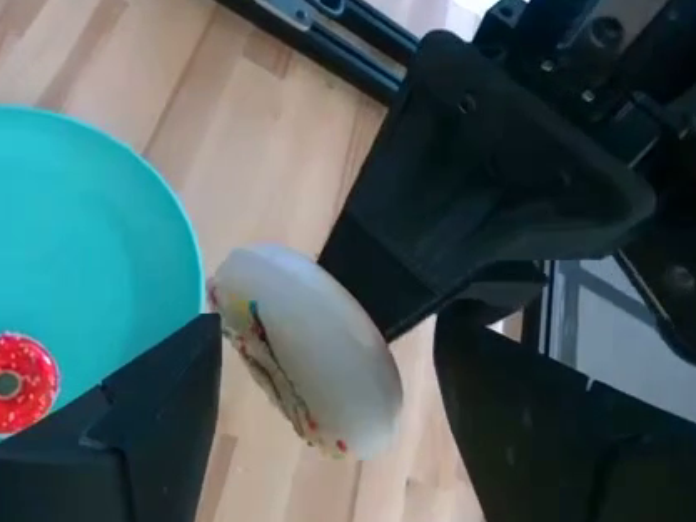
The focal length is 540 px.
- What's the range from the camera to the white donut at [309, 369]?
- 102 millimeters
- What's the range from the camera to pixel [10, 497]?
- 34 millimeters
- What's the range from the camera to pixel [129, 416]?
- 63 millimeters
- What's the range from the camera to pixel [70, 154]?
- 309 millimeters
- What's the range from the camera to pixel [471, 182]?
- 109 millimeters
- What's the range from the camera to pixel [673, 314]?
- 160 millimeters
